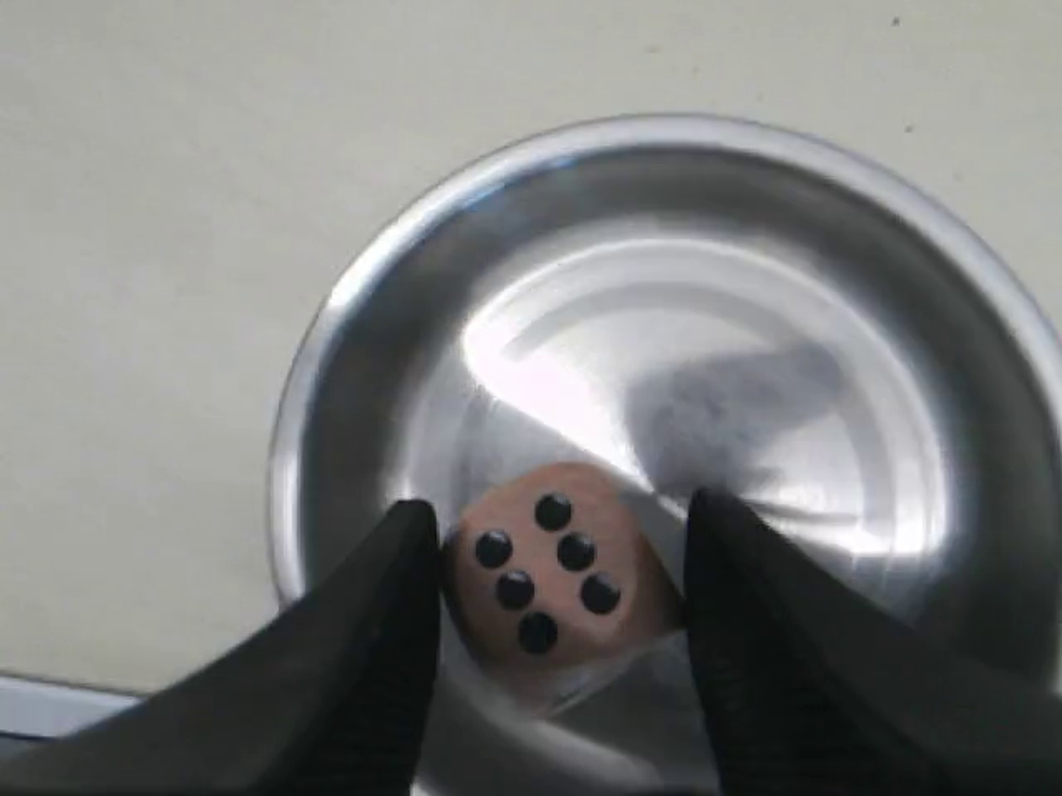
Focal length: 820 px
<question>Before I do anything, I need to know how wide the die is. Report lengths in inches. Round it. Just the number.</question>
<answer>1</answer>
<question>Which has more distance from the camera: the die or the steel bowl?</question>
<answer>steel bowl</answer>
